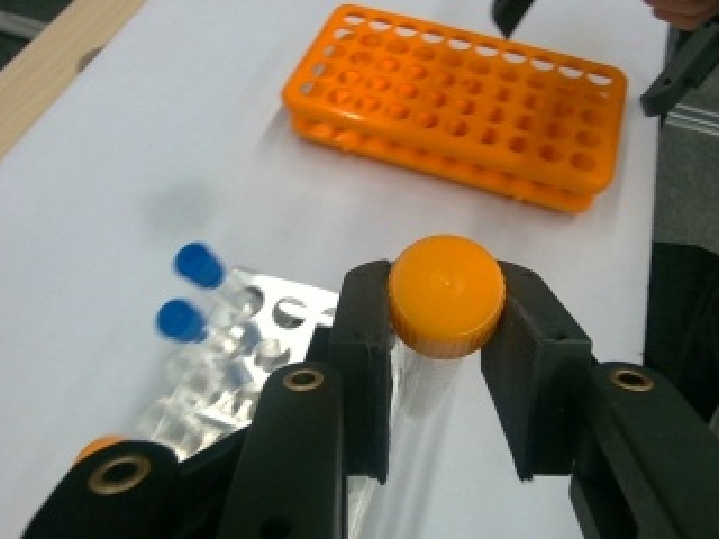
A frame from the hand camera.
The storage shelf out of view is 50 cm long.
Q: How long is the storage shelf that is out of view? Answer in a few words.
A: 50 cm long
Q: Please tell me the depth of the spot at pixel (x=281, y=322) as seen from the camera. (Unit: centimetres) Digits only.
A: 25
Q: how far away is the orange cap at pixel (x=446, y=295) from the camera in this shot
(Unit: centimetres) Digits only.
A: 9
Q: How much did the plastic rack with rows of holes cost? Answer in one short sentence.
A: I can't tell the rack's price from the photo.
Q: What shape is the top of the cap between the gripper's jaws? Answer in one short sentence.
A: The top of the cap is round.
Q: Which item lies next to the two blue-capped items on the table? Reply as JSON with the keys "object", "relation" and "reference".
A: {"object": "shiny metal rack with round holes", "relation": "next to", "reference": "two blue-capped items"}
